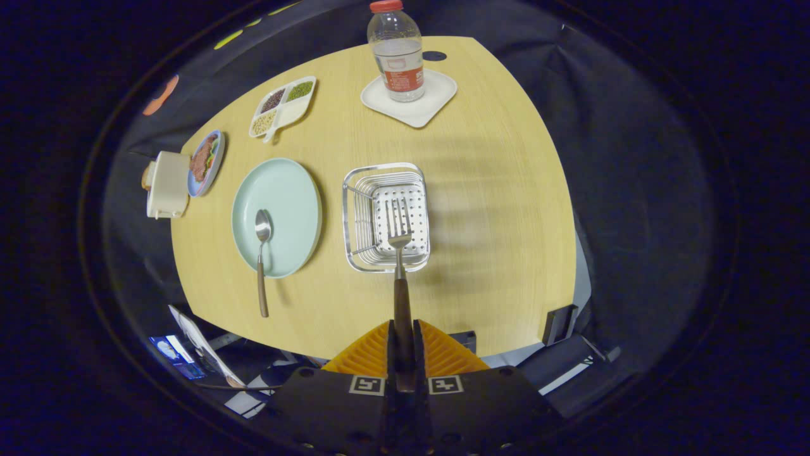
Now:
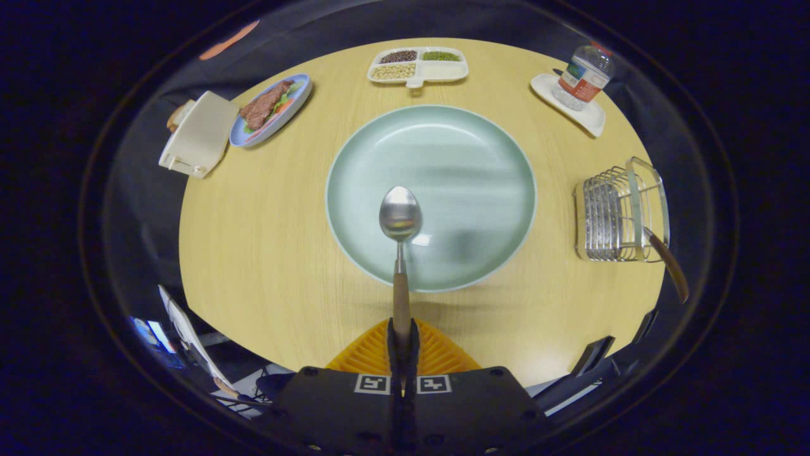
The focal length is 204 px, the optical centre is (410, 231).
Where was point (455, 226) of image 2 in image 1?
[286, 240]
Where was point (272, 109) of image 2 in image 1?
[206, 165]
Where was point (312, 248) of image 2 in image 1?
[238, 258]
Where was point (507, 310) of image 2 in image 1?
[327, 292]
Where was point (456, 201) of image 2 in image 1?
[285, 225]
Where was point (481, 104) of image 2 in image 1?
[311, 138]
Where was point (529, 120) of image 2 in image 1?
[347, 139]
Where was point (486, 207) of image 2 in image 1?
[300, 226]
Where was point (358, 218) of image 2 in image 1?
[249, 241]
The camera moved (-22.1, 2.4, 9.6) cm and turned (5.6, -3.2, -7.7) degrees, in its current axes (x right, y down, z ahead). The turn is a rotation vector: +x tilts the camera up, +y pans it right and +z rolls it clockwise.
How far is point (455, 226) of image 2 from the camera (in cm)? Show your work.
Same point in image 1: (286, 240)
Lens distortion: too large to triangulate
Depth ≈ 18.7 cm
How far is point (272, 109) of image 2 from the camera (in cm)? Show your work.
Same point in image 1: (206, 165)
Lens distortion: too large to triangulate
Depth ≈ 22.9 cm
